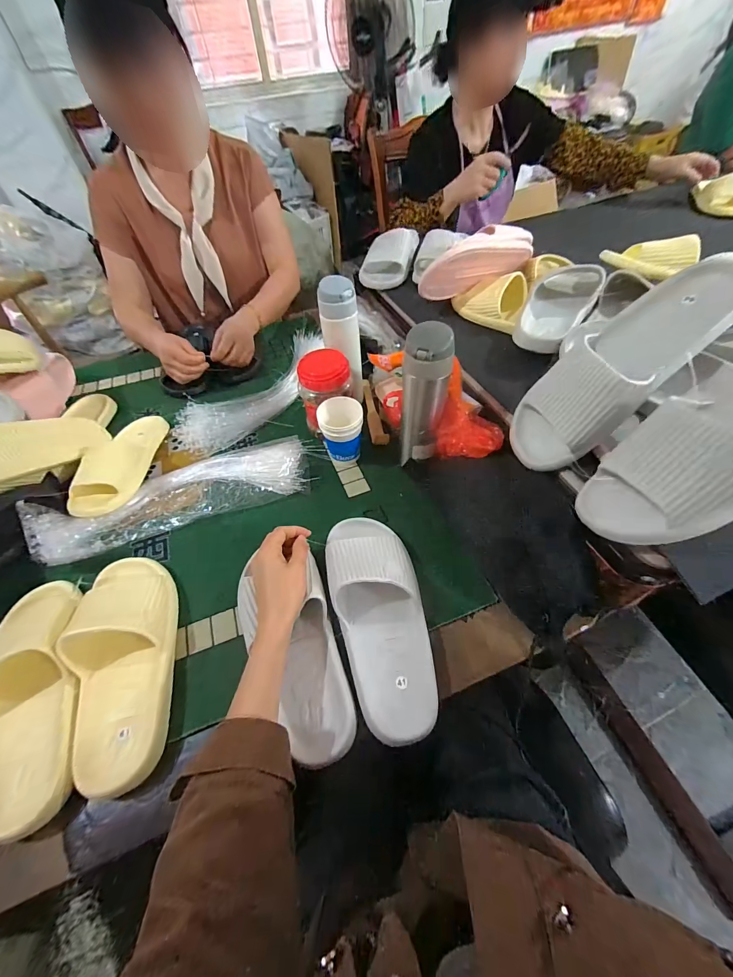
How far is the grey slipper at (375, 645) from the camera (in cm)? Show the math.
Edge pixels: (355, 518), (412, 743)
Physical span parallel to the image plane ≈ 27.0 cm
Span in pixels = sqrt((412 - 355)^2 + (743 - 518)^2) = 232 px
Focal length ≈ 350 px
Distance from the camera = focal length * physical span / span in pixels = 350 * 27.0 / 232 = 40.7 cm
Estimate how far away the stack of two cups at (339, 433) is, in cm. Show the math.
Edge pixels: (340, 396), (340, 463)
Physical span parallel to the image plane ≈ 11.0 cm
Span in pixels = 463 - 396 = 67 px
Distance from the camera = focal length * physical span / span in pixels = 350 * 11.0 / 67 = 57.5 cm
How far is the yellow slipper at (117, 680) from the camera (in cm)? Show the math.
Edge pixels: (124, 558), (103, 798)
Physical span parallel to the image plane ≈ 27.6 cm
Span in pixels = sqrt((124 - 103)^2 + (798 - 558)^2) = 241 px
Distance from the camera = focal length * physical span / span in pixels = 350 * 27.6 / 241 = 40.1 cm
